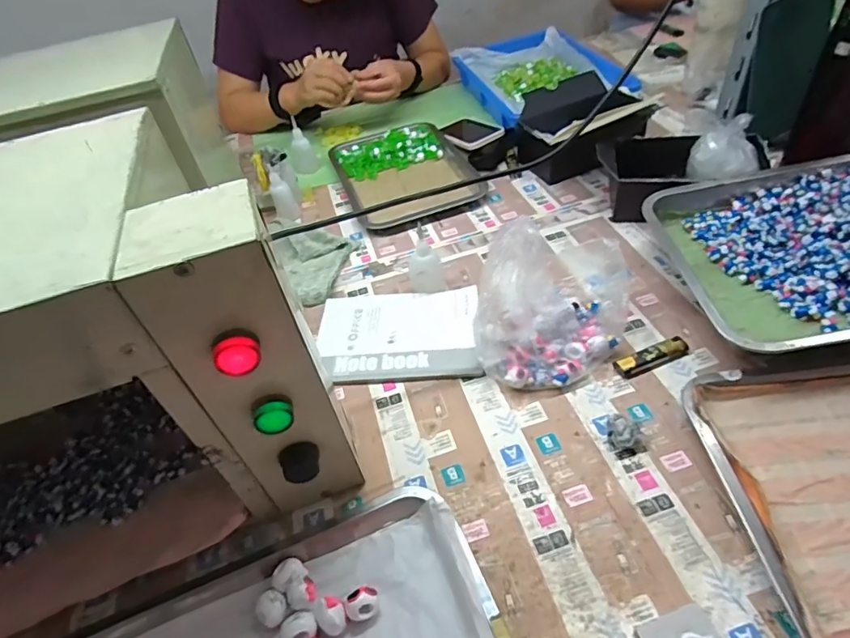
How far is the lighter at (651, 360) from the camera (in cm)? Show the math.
Opposite edges: (617, 373), (686, 343)
Real size ≈ 8.0 cm
Size in the image = √((686 - 617)² + (373 - 343)²) = 75 px
Focal length ≈ 500 px
Depth = focal length · real size / size in the image = 500 · 8.0 / 75 = 53.3 cm
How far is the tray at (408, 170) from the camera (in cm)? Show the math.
Opposite edges: (346, 192), (464, 155)
Real size ≈ 21.6 cm
Size in the image = √((464 - 346)² + (192 - 155)²) = 124 px
Depth = focal length · real size / size in the image = 500 · 21.6 / 124 = 87.1 cm
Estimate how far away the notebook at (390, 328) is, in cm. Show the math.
Opposite edges: (316, 343), (473, 331)
Real size ≈ 19.0 cm
Size in the image = √((473 - 316)² + (343 - 331)²) = 157 px
Depth = focal length · real size / size in the image = 500 · 19.0 / 157 = 60.5 cm
